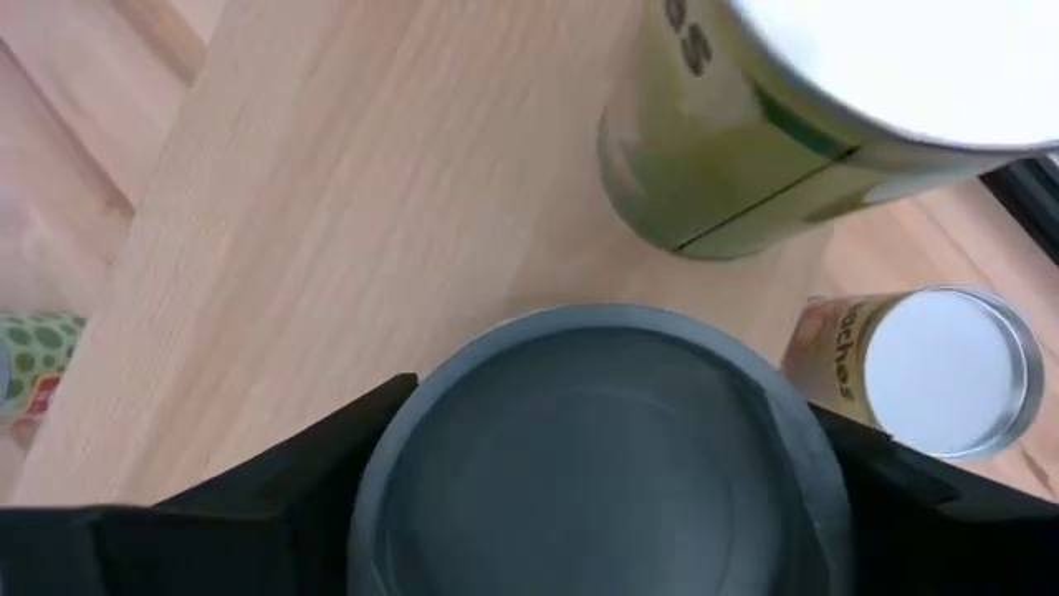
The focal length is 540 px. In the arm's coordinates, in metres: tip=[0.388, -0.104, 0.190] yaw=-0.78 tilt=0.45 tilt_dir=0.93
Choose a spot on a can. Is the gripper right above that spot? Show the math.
Can: pixel (598, 447)
Where the gripper would land: (576, 392)
Error right in the image ≈ 0.003 m
Error up in the image ≈ -0.006 m
Image right, in the arm's axes = (cos(yaw), sin(yaw)) = (cos(-0.78), sin(-0.78)) = (0.711, -0.703)
Image up, in the arm's axes = (-sin(yaw), cos(yaw)) = (0.703, 0.711)
Move = error right × image right + error up × image up = 0.003 × (0.711, -0.703) + (-0.006) × (0.703, 0.711) = (-0.002, -0.006) m
Target = tip + move = (0.388, -0.104) + (-0.002, -0.006) = (0.386, -0.110) m
Length of the move = √((-0.002)² + (-0.006)²) = 0.006 m
Lined up (within 0.02 m)? 0.006 < 0.02, so yes
